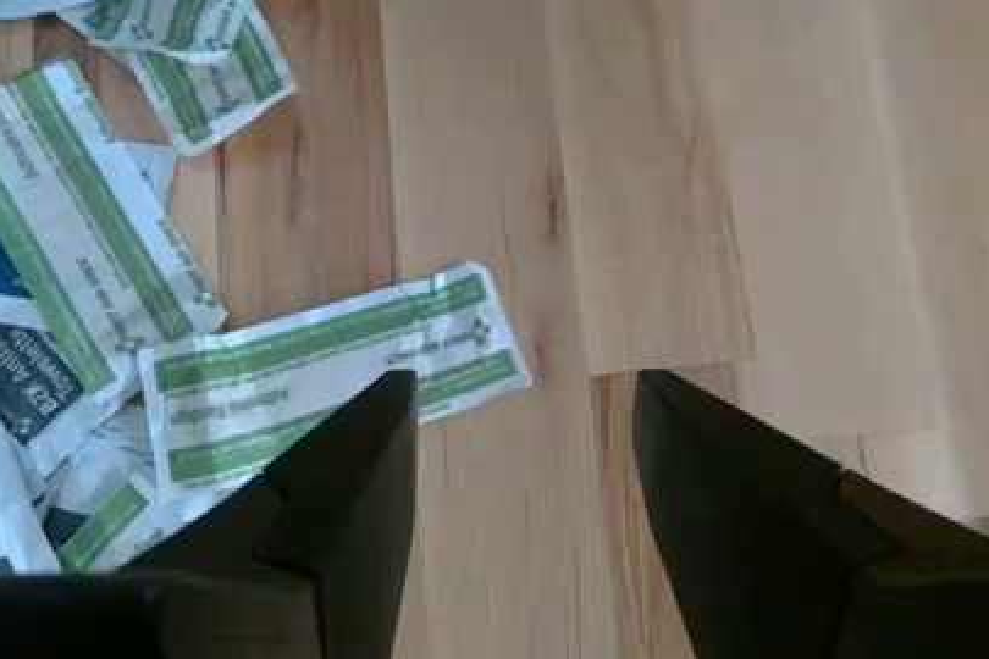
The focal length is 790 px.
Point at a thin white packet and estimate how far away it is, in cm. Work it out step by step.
Position in the image: (242, 386)
Edges: (149, 428), (510, 332)
Apparent span = sqrt((510 - 149)**2 + (428 - 332)**2) = 374 px
Real span ~ 8.7 cm
Depth = focal length * real span / apparent span = 790 * 8.7 / 374 = 18.4 cm
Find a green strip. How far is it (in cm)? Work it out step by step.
Position in the image: (194, 369)
Edges: (156, 381), (483, 290)
Apparent span = sqrt((483 - 156)**2 + (381 - 290)**2) = 339 px
Real span ~ 8.0 cm
Depth = focal length * real span / apparent span = 790 * 8.0 / 339 = 18.6 cm
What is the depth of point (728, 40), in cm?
21.8
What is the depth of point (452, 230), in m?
0.200
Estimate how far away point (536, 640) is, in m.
0.182
